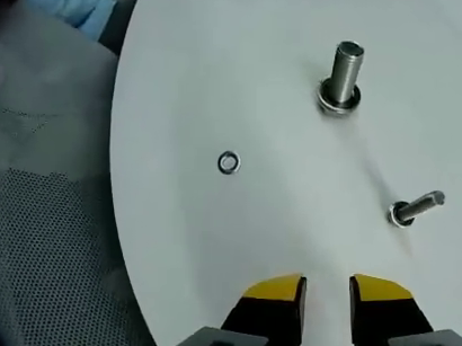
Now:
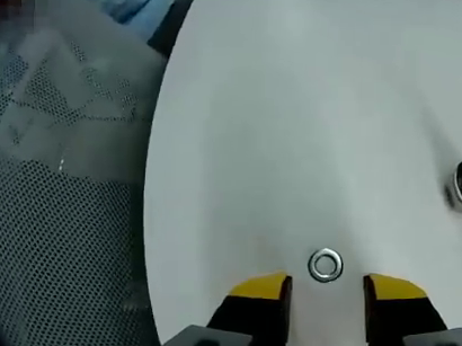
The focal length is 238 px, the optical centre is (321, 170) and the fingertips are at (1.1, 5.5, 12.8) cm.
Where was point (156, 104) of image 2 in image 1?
[111, 106]
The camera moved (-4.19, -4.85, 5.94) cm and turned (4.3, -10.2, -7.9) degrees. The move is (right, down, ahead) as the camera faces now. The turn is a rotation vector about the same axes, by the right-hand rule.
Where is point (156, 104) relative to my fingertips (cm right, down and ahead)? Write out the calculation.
Match in image 1: (111, 106)
Lens distortion: too large to triangulate
Depth ≈ 19.9 cm
Right of the camera ≈ -17.4 cm
Down from the camera ≈ -7.0 cm
Offset = (right, down, depth) − fingertips = (-17.4, -7.0, 19.9) − (1.1, 5.5, 12.8) = (-18.5, -12.5, 7.1) cm
If I closed now, would that point be between the fingertips? no
